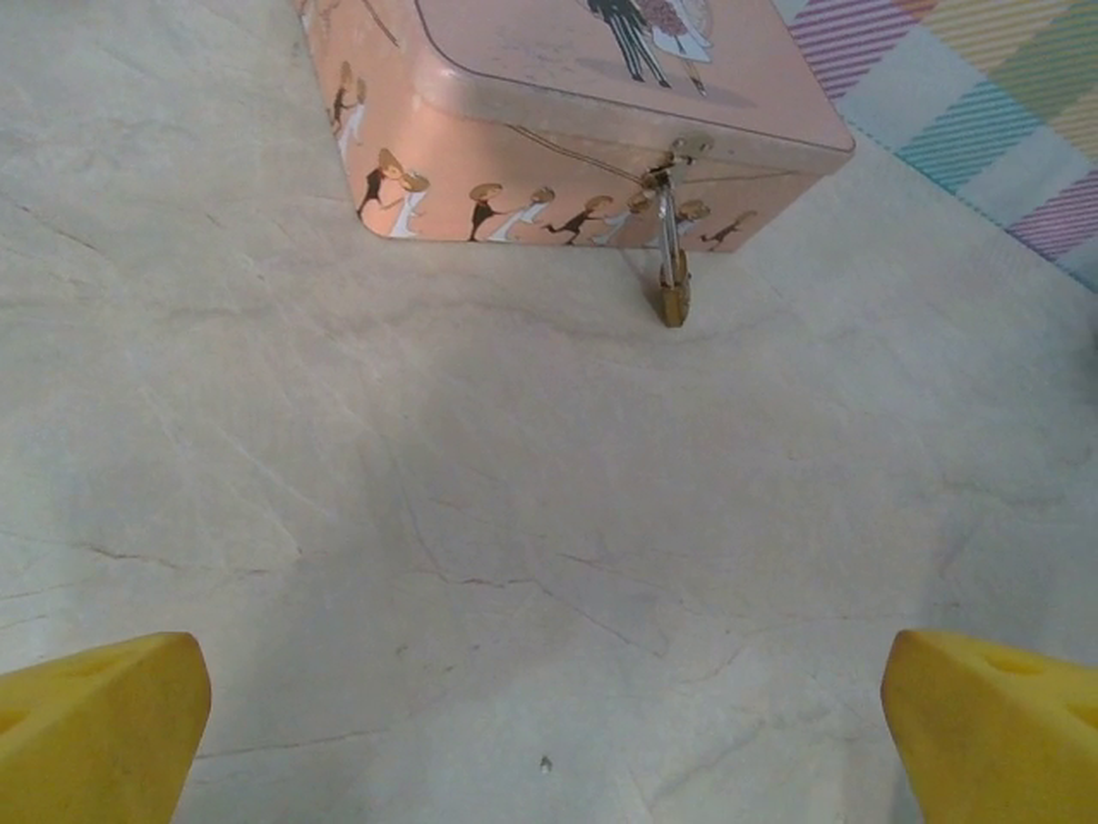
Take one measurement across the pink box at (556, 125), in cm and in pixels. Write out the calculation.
Actual size ≈ 24.7 cm
Opposite edges: (331, 125), (841, 125)
Size in pixels = 841 - 331 = 510 px
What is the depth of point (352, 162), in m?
0.274
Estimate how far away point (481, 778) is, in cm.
20.7
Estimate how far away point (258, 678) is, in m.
0.189
